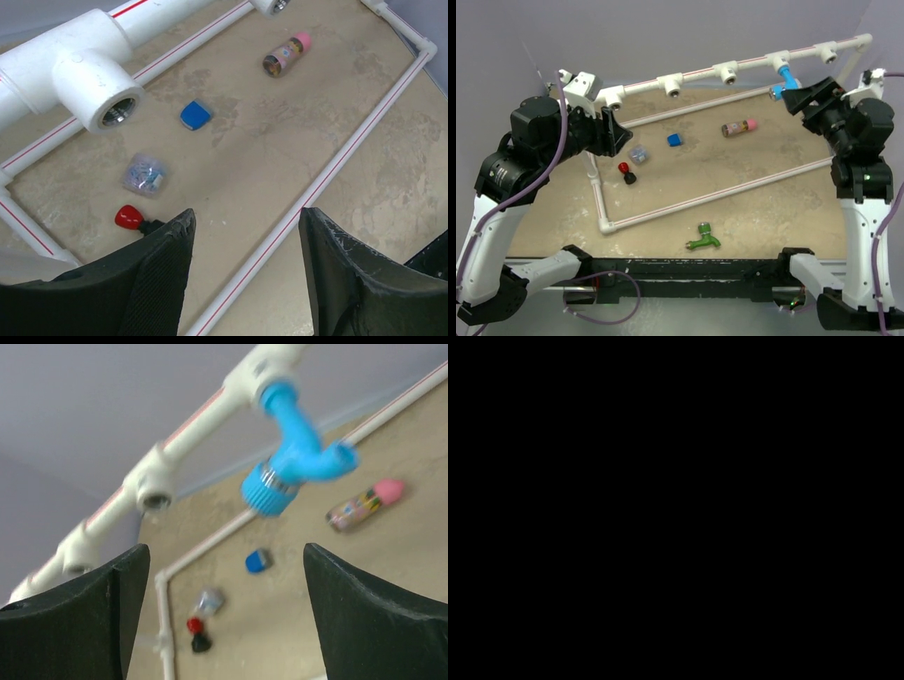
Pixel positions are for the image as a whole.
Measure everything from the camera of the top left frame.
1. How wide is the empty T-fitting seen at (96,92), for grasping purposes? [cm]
6.0 centimeters.
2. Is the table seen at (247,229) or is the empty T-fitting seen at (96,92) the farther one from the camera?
The table.
